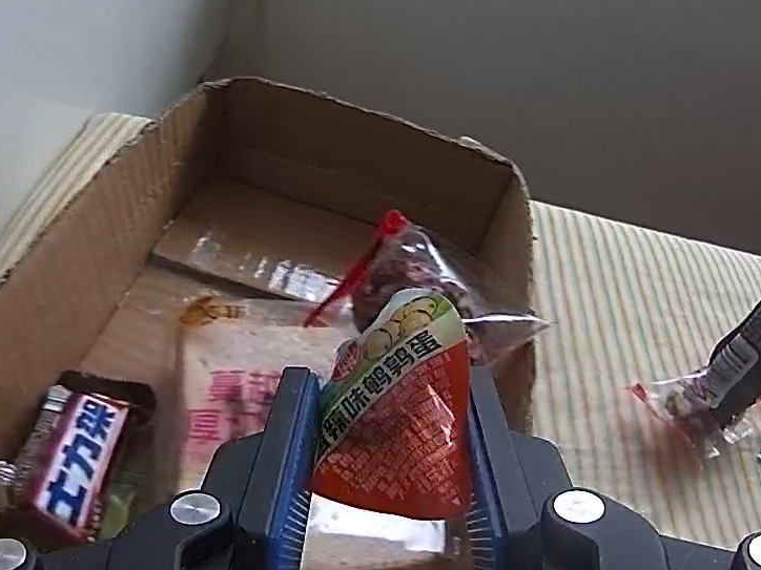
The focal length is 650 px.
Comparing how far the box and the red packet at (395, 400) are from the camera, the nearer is the red packet.
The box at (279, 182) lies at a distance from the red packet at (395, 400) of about twenty-six centimetres.
